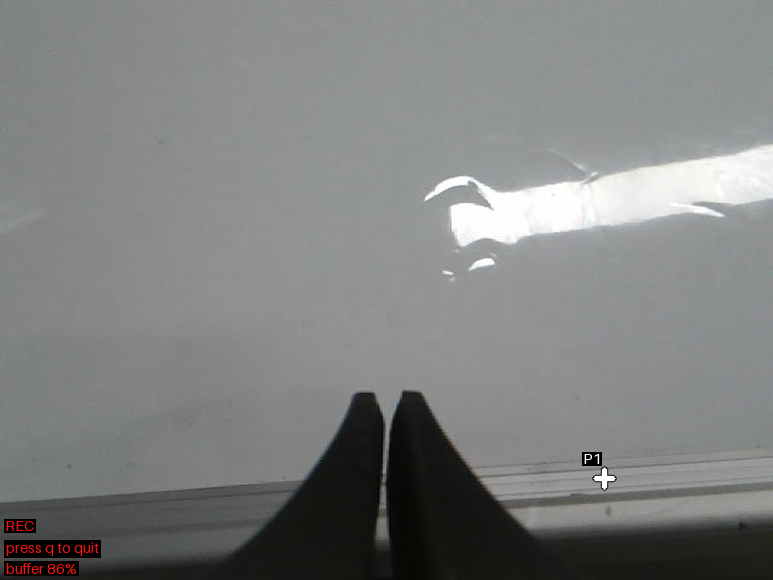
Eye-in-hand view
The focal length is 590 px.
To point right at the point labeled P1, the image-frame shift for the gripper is down.
